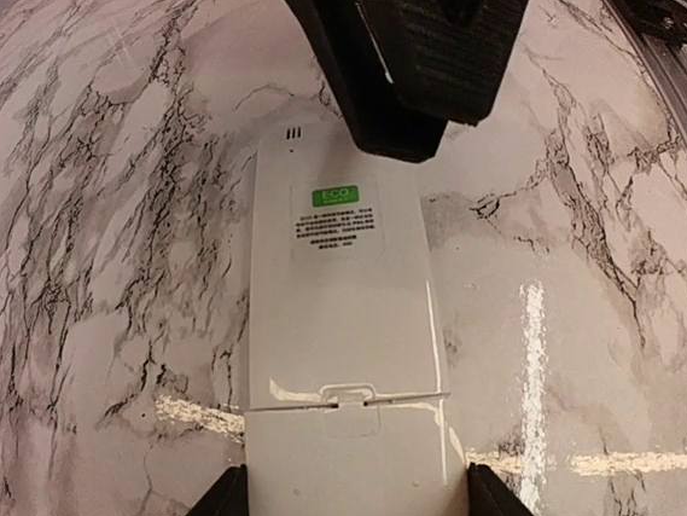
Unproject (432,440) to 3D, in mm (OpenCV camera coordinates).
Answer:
(21, 44, 90)

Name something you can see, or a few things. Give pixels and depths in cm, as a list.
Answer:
- remote control (339,340): 10.8 cm
- battery cover (353,462): 8.8 cm

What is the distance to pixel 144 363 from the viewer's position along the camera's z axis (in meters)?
0.125

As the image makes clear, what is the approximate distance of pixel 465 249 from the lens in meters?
0.141

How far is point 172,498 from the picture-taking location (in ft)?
0.338

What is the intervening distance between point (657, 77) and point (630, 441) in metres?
0.237

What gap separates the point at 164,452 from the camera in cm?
11.0

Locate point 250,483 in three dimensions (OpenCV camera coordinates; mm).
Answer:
(-23, 55, 87)

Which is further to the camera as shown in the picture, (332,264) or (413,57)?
(332,264)

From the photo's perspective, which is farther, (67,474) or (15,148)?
(15,148)

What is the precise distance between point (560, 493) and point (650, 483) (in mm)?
36

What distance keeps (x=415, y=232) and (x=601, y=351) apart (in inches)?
3.07

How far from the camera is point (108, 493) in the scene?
10.3 centimetres

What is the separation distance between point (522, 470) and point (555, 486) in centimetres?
1.3

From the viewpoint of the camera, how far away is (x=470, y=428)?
11.1 centimetres

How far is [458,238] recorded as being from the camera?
0.143 meters

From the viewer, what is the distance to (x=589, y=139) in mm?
168

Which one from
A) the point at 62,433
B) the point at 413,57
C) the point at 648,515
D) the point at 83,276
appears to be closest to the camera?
the point at 413,57
